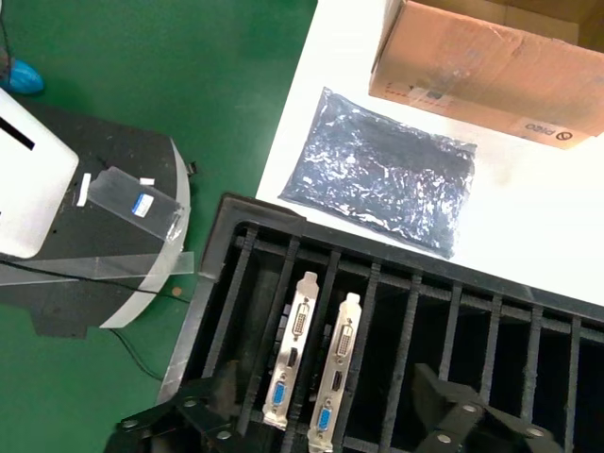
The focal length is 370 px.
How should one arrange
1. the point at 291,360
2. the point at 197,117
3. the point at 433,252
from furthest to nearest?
the point at 197,117 → the point at 433,252 → the point at 291,360

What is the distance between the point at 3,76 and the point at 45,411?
103.3cm

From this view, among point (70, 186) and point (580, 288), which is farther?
point (70, 186)

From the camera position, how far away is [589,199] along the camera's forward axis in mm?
517

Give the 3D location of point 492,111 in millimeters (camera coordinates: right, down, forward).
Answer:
(253, -157, 493)

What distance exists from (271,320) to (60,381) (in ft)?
3.408

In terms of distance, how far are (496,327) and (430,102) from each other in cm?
31.2

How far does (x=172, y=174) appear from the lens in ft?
3.114

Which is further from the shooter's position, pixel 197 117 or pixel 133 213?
pixel 197 117

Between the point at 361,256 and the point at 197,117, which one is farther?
the point at 197,117

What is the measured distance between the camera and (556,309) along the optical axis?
32.4cm

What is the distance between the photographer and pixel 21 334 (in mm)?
1061

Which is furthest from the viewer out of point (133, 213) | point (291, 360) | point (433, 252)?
point (133, 213)

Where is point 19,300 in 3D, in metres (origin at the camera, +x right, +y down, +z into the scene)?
(-0.662, 0.167, 0.850)

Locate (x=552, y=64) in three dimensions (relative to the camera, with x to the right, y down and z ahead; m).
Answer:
(0.268, -0.177, 0.394)

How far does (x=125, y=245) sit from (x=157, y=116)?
557mm

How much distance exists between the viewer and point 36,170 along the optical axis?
0.790 m

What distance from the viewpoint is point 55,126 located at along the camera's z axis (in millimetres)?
954

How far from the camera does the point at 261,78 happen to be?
1322mm

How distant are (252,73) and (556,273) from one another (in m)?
1.164

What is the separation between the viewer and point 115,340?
42.50 inches

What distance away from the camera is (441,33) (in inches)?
15.41

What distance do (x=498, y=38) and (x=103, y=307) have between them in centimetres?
90.9
